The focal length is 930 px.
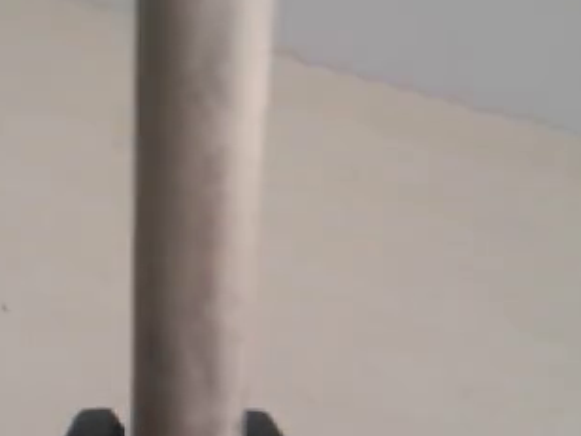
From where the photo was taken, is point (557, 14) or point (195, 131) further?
point (557, 14)

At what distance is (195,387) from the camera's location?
0.08 metres

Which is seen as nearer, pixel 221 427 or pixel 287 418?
pixel 221 427

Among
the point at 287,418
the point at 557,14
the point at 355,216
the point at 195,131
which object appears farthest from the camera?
the point at 557,14

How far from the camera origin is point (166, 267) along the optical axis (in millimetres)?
78

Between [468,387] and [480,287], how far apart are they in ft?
0.20

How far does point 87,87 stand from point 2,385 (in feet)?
0.62

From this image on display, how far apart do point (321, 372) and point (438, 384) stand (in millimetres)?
49

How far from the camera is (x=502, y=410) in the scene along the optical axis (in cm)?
38.7

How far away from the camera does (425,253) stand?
441 mm

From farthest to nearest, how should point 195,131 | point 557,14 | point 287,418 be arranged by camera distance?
point 557,14 > point 287,418 > point 195,131

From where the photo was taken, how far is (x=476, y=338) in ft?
1.35

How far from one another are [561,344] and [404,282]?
7.1 cm

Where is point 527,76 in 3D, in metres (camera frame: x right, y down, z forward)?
(0.125, -0.075, 0.520)

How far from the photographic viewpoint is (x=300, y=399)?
360 mm

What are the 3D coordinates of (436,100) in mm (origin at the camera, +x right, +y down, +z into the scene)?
(80, -65, 534)

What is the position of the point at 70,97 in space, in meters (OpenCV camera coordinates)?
(-0.110, -0.061, 0.457)

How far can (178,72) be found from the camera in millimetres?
73

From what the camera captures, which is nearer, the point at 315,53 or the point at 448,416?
the point at 448,416

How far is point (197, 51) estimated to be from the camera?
0.07 meters

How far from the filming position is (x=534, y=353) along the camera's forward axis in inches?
16.36

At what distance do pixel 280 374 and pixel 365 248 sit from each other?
0.298ft

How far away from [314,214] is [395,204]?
0.04 m
